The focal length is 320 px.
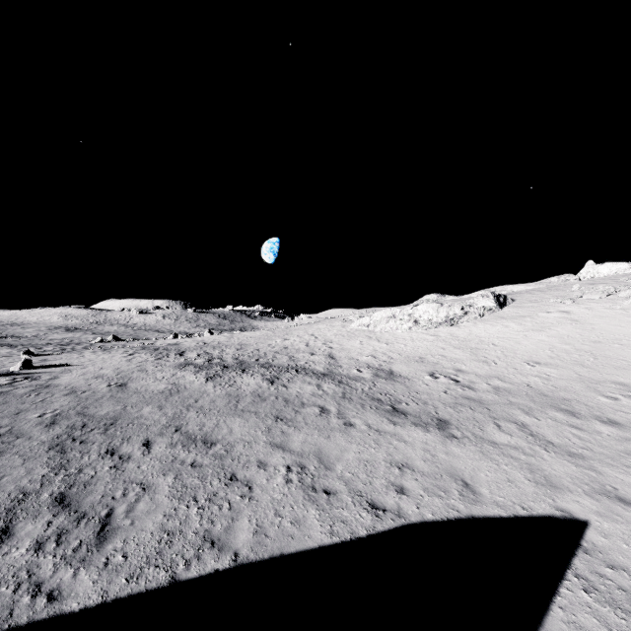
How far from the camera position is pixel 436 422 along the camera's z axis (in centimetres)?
1298

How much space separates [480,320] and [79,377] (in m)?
30.8

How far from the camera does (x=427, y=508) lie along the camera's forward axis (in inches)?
322

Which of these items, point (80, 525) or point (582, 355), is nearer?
point (80, 525)

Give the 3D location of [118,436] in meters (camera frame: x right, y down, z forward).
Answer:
(-6.87, 4.22, 11.02)

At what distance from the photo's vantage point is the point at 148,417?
12.6m

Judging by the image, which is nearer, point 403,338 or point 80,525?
point 80,525

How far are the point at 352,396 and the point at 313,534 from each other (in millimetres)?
8787

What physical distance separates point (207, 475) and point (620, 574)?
969 cm

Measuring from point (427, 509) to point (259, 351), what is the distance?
22100 millimetres

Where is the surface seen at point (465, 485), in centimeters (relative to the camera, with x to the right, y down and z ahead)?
(433, 490, 909)

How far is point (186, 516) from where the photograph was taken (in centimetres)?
754

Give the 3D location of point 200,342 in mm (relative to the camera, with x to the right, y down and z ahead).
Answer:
(-14176, 3346, 38938)

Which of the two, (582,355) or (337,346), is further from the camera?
(337,346)

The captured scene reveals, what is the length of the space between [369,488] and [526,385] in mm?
11898

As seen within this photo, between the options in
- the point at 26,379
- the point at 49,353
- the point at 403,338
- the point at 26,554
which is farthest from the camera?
the point at 49,353

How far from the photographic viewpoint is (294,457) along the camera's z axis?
10.2 metres

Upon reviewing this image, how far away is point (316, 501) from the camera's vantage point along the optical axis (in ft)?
27.2

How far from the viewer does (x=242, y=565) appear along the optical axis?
6.34 meters

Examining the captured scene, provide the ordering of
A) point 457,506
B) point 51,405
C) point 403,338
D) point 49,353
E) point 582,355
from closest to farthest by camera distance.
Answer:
point 457,506 < point 51,405 < point 582,355 < point 403,338 < point 49,353

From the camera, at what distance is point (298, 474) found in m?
9.38

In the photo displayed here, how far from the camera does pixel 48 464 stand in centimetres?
913

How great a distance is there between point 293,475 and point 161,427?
5.73 meters
